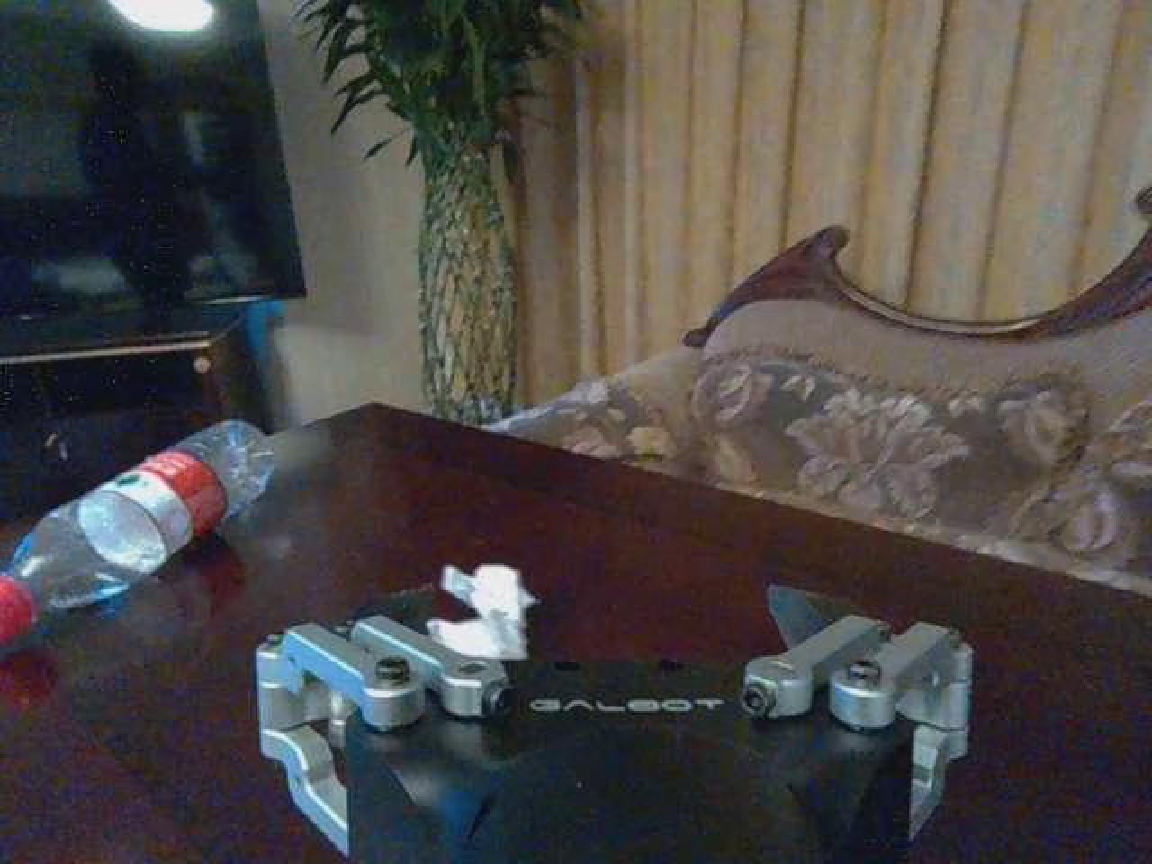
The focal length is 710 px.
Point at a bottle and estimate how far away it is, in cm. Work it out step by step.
Location: (125, 519)
Edges: (100, 485), (150, 575)
Size in pixels = sqrt((150 - 100)**2 + (575 - 485)**2) = 103 px
Actual size ~ 6.3 cm
Depth = focal length * actual size / size in pixels = 710 * 6.3 / 103 = 43.4 cm
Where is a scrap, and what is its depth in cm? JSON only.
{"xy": [481, 607], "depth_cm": 34.5}
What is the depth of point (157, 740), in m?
0.315
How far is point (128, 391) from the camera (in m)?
2.076
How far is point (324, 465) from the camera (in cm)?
61.1
